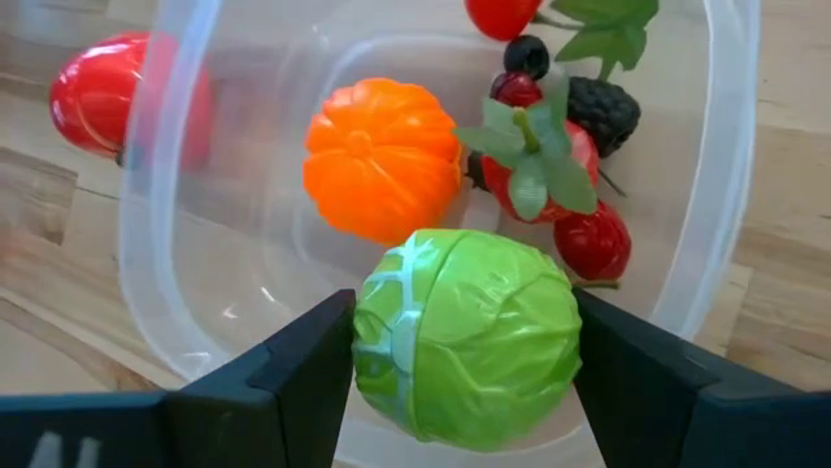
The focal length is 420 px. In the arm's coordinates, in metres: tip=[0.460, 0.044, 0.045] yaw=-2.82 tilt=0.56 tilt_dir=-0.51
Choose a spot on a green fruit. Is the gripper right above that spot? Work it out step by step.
Green fruit: at (469, 319)
Going straight down, the gripper lands at: (464, 309)
Gap right in the image ≈ 0.009 m
Gap up in the image ≈ 0.002 m
Image right, in the arm's axes = (cos(yaw), sin(yaw)) = (cos(-2.82), sin(-2.82)) = (-0.949, -0.316)
Image up, in the arm's axes = (-sin(yaw), cos(yaw)) = (0.316, -0.949)
Move = gap right × image right + gap up × image up = 0.009 × (-0.949, -0.316) + 0.002 × (0.316, -0.949) = (-0.008, -0.005) m
New position = tip + move = (0.460, 0.044) + (-0.008, -0.005) = (0.452, 0.039) m
Length of the move = √((-0.008)² + (-0.005)²) = 0.009 m
Lined up (within 0.02 m)? 0.009 < 0.02, so yes
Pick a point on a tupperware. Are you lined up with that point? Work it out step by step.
Tupperware: at (235, 258)
Going straight down, the gripper lands at: (464, 309)
Gap right in the image ≈ -0.126 m
Gap up in the image ≈ 0.012 m
Image right, in the arm's axes = (cos(yaw), sin(yaw)) = (cos(-2.82), sin(-2.82)) = (-0.949, -0.316)
Image up, in the arm's axes = (-sin(yaw), cos(yaw)) = (0.316, -0.949)
Move = gap right × image right + gap up × image up = -0.126 × (-0.949, -0.316) + 0.012 × (0.316, -0.949) = (0.123, 0.028) m
New position = tip + move = (0.460, 0.044) + (0.123, 0.028) = (0.583, 0.072) m
Length of the move = √(0.123² + 0.028²) = 0.126 m
Lined up (within 0.02 m)? 0.126 ≥ 0.02, so no
